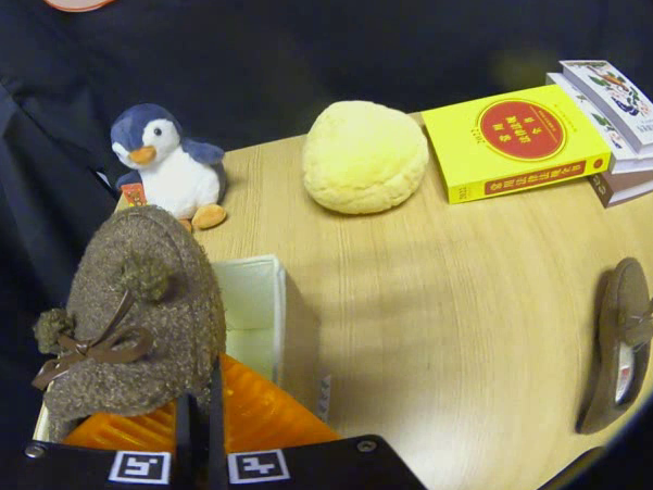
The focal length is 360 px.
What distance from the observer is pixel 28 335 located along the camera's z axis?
61.2cm

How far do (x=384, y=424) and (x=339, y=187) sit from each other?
30.3cm

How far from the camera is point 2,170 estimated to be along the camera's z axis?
530 millimetres

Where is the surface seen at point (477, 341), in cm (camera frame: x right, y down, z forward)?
(17.5, 12.0, 35.7)

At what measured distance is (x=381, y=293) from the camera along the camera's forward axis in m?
0.415

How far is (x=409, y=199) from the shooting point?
0.482 meters

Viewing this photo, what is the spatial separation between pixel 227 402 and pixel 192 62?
25.84 inches

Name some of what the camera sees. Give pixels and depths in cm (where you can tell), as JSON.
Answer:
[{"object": "round yellow cushion", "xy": [364, 155], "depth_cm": 40.2}, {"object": "brown fuzzy shoe", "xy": [136, 317], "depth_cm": 11.6}, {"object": "yellow book", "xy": [517, 142]}, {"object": "penguin plush toy", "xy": [171, 164], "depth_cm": 44.2}, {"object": "wooden table", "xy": [452, 327], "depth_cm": 37.5}, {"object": "open white storage box", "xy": [258, 305], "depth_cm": 30.7}]

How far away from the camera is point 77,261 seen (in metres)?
0.758

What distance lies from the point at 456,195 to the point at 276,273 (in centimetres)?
30.2

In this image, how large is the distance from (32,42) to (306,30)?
0.573m

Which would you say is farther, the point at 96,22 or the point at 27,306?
the point at 27,306

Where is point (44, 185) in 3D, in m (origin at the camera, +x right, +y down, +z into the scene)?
(-0.653, -0.155, 0.633)

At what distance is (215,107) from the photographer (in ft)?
2.084

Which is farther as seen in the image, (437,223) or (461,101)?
(461,101)

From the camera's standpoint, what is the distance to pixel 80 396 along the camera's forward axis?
9.0 cm

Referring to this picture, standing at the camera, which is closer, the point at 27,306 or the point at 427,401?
the point at 427,401

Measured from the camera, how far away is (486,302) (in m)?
0.381
